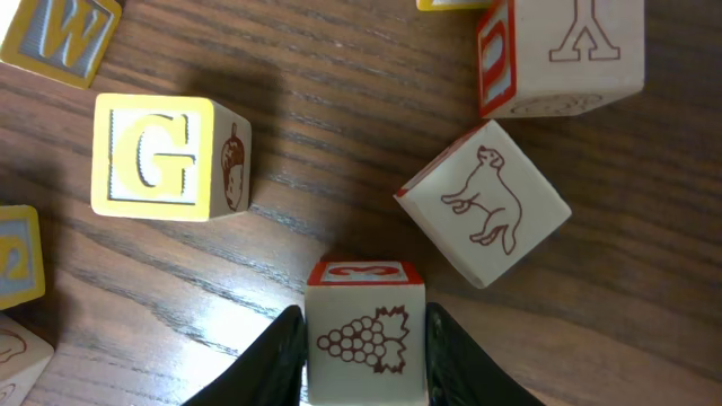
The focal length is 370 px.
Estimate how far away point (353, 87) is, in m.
0.12
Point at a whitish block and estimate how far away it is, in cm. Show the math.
Pixel: (482, 202)
Edge pixels: (436, 244), (531, 163)
Size in the image = sqrt((531 - 436)^2 + (244 - 163)^2) = 125 px
Physical size: about 3.0 cm
Distance = focal length * physical size / size in the image = 370 * 3.0 / 125 = 8.9 cm
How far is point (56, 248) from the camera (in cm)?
12.0
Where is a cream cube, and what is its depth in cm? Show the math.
Pixel: (172, 141)
Edge pixels: (169, 218), (174, 97)
Size in the image = sqrt((174 - 169)^2 + (218 - 97)^2) = 121 px
Physical size: about 2.9 cm
Distance = focal length * physical size / size in the image = 370 * 2.9 / 121 = 8.9 cm
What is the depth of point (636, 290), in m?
0.12
